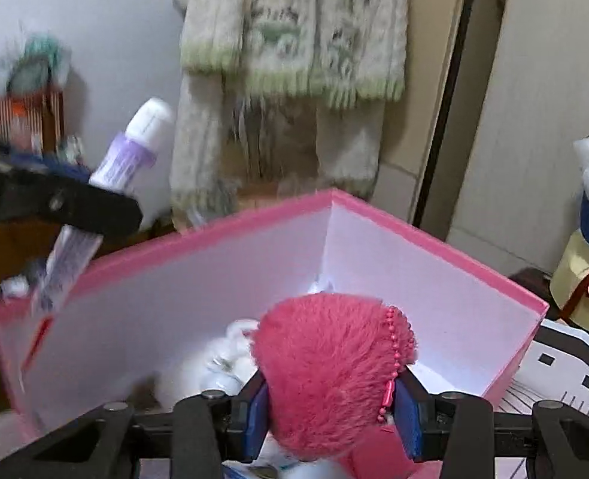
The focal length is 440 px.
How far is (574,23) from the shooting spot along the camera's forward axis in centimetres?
70.6

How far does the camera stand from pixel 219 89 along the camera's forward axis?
97.3cm

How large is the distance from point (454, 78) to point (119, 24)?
43.19 inches

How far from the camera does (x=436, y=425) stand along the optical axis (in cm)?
9.4

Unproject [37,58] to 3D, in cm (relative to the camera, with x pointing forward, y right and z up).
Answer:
(106.9, -75.3, 53.7)

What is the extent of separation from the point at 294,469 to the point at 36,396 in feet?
0.566

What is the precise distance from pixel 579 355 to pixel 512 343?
0.628 feet

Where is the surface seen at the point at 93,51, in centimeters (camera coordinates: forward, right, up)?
(125.9, -66.0, 61.6)

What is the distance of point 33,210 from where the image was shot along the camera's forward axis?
4.77 inches

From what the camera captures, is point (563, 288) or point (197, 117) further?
point (197, 117)

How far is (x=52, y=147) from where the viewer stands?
1103 millimetres

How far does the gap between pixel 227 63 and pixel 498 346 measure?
78.2 centimetres

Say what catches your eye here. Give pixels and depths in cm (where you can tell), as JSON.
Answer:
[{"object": "white plush toy", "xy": [226, 356]}, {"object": "bead chain", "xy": [392, 345]}, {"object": "striped table cloth", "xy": [588, 400]}, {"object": "open pink box", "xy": [455, 276], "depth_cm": 31.6}, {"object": "knit cardigan", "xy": [295, 5], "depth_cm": 88.7}]

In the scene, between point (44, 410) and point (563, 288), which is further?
point (563, 288)

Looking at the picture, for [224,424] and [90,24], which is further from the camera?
[90,24]

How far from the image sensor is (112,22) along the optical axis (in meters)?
1.248

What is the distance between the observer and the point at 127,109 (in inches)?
56.47

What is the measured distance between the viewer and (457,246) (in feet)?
3.437
